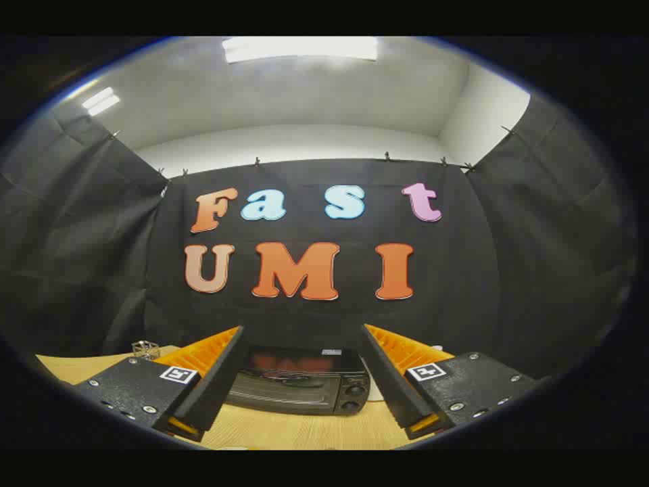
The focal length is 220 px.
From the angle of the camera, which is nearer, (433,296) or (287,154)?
(433,296)

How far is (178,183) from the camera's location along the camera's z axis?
3.649ft

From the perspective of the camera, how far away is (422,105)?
184.2cm

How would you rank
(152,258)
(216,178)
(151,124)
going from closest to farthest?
(152,258) → (216,178) → (151,124)

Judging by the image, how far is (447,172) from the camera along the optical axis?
42.58 inches

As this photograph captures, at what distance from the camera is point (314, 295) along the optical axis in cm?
90.7

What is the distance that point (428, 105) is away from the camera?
182.6 centimetres

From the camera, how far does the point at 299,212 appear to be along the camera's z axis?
102.5 cm

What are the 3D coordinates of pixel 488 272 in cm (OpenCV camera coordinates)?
(83.8, 15.2, 88.5)

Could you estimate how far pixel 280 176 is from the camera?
1.10 meters

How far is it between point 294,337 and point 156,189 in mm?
1222

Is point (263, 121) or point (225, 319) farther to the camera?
point (263, 121)

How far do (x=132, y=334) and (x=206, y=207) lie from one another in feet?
2.90

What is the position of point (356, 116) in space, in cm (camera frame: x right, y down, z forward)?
(40.6, -166.6, 213.0)

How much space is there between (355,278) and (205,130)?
2.56 metres

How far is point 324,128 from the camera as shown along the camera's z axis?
2.18m

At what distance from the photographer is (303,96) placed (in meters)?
1.79

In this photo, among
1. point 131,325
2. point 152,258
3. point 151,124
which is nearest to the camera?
point 131,325

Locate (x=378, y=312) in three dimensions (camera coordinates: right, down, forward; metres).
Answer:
(0.235, 0.335, 0.883)

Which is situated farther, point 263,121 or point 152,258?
point 263,121

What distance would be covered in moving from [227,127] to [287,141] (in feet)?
2.65

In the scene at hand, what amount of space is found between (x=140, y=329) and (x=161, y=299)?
240 mm

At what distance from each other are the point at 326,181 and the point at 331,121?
168.5cm
